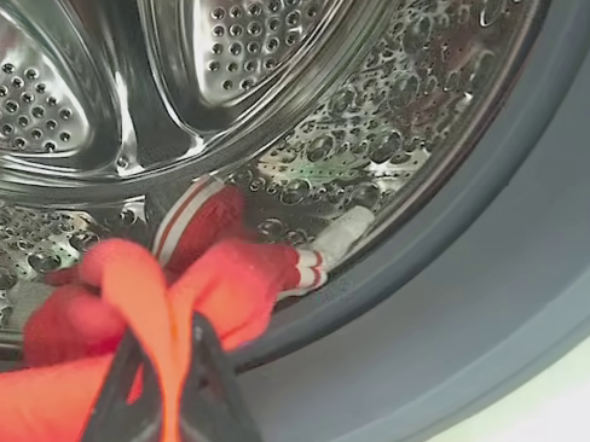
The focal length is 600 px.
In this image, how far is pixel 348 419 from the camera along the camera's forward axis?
20.9 centimetres

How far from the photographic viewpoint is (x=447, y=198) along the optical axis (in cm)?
21.7

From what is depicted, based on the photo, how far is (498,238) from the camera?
199 mm

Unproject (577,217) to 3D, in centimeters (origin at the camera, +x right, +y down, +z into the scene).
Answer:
(7.5, 0.0, 17.8)

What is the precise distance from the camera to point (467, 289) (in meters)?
0.205

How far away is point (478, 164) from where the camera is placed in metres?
0.208

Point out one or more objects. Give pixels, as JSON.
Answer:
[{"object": "red-and-white striped cuff", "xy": [194, 210]}]

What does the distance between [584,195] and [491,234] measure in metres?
0.033

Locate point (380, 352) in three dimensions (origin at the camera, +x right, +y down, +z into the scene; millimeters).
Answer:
(29, 47, 216)

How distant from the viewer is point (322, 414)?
0.214 metres

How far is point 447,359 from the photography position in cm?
20.2

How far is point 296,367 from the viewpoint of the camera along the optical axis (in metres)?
0.228
